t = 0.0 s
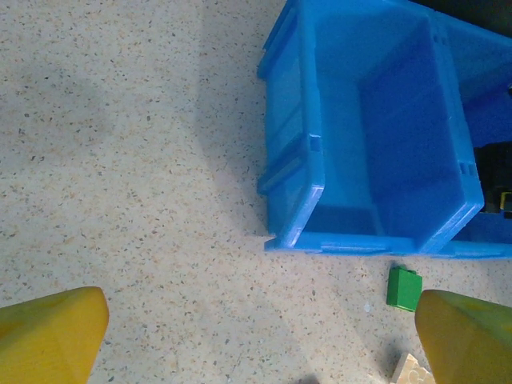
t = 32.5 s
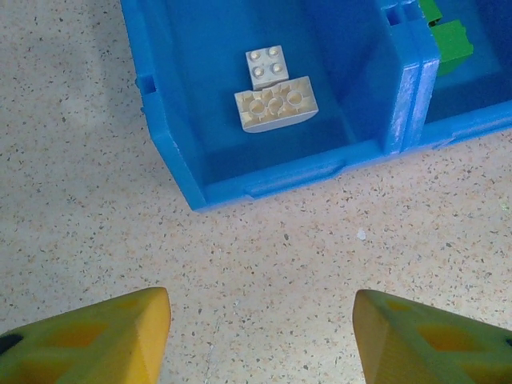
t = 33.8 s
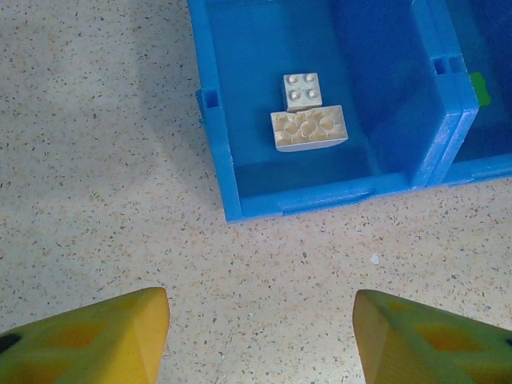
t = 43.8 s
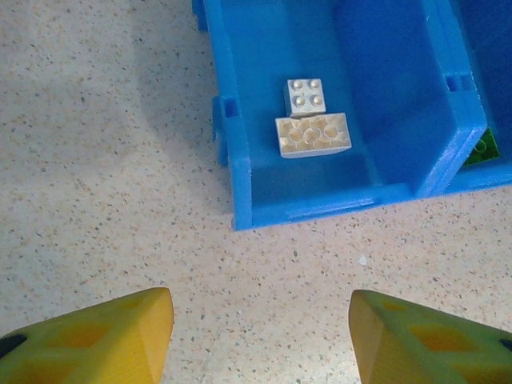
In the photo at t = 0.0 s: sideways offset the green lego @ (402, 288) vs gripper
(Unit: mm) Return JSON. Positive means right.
{"right_mm": 150}

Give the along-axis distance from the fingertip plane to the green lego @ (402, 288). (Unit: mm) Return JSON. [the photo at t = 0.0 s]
{"value_mm": 178}

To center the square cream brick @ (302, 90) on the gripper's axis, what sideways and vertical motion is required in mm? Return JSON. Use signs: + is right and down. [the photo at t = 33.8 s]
{"right_mm": 36, "down_mm": -27}

